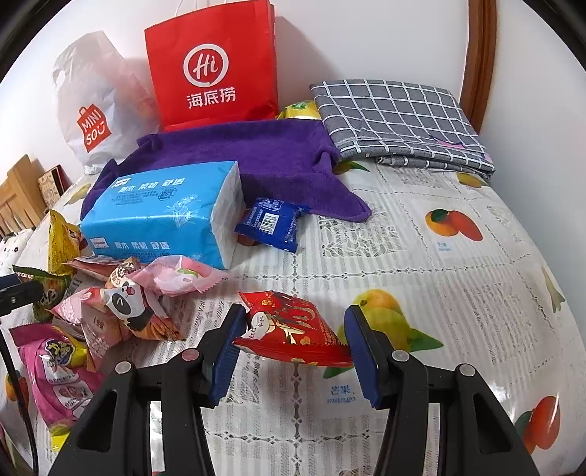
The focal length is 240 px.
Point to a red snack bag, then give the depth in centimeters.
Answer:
(295,330), 9.4 centimeters

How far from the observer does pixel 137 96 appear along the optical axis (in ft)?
1.102

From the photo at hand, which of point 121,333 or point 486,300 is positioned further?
point 486,300

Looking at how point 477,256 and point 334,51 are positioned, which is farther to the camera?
point 334,51

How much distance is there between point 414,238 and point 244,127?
12.99 inches

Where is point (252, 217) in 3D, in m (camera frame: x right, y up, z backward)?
(-0.035, 0.018, -0.202)

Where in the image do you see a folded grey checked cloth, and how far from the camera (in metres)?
(398, 116), 0.370 metres

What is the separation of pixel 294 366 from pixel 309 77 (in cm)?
51.5

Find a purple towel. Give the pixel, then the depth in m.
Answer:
(253, 158), 0.329 m

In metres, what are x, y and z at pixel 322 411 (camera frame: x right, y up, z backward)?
(0.016, -0.099, -0.107)

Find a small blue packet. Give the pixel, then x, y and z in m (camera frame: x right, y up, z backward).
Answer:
[272, 223], at (-0.018, 0.012, -0.203)

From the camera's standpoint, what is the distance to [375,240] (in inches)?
8.26

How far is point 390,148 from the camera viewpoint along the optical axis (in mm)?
298

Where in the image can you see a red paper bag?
(215, 67)

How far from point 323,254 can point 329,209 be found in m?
0.053

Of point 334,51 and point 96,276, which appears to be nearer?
point 96,276

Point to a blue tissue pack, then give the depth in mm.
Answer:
[161,212], 157 mm

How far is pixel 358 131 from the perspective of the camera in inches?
12.73

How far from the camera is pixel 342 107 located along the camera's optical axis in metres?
0.364

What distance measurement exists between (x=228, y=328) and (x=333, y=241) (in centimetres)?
14.1

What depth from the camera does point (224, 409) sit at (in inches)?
4.26

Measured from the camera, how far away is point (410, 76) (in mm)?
395

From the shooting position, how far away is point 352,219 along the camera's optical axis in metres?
0.225
